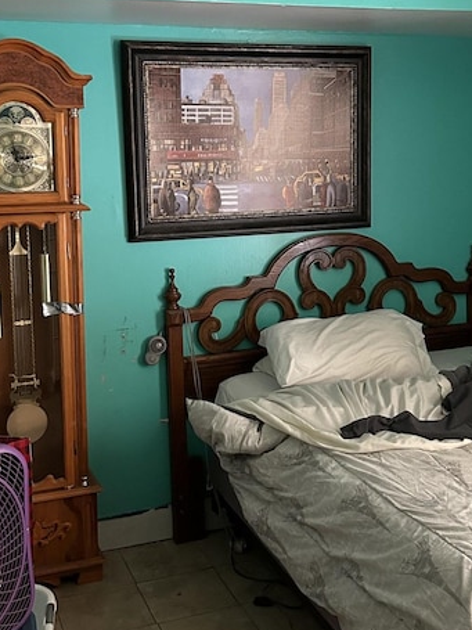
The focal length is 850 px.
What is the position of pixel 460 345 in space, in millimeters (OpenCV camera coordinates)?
(1007, 135, 3823)

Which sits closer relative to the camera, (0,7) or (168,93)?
(0,7)

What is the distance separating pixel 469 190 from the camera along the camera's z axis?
3763 millimetres

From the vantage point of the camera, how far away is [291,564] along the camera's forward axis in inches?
101

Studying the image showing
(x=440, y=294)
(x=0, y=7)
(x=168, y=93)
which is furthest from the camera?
(x=440, y=294)

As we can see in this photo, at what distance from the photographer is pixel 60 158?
2823mm

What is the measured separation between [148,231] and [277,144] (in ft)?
2.07

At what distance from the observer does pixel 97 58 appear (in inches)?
122

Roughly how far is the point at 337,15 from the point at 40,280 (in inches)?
54.8

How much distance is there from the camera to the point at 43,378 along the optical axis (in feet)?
9.96

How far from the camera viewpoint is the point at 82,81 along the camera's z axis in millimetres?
2764

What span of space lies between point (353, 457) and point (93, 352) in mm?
1168

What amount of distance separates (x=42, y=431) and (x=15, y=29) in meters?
1.41

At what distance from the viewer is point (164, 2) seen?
8.58 ft

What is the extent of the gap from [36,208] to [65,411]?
72 centimetres

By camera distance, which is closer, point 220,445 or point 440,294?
point 220,445

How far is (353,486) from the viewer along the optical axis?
7.85 feet

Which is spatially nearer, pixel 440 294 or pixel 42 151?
pixel 42 151

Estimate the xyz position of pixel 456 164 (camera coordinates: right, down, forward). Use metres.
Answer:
(0.98, -0.67, 3.72)

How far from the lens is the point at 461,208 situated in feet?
12.3

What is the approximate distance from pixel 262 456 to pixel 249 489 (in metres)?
0.13

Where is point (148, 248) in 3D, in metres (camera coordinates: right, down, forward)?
(-0.33, -0.26, 3.28)

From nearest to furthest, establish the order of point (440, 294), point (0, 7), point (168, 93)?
point (0, 7) → point (168, 93) → point (440, 294)
